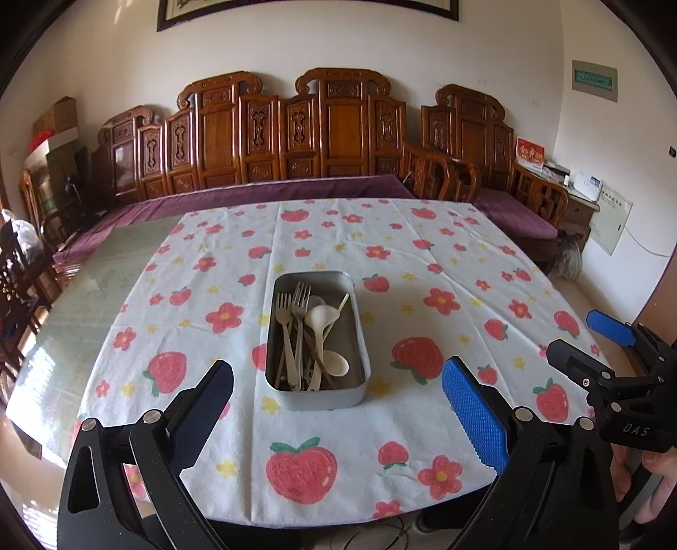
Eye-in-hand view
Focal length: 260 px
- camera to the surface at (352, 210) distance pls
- 29.0 inches
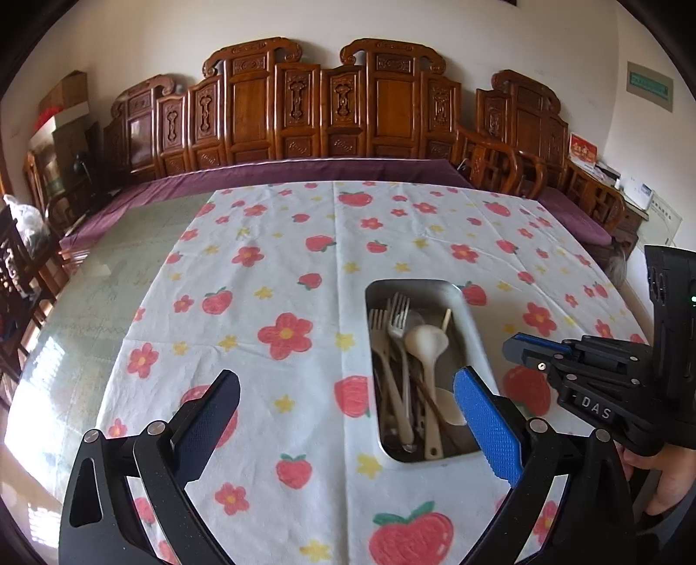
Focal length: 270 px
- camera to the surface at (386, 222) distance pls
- 20.4 inches
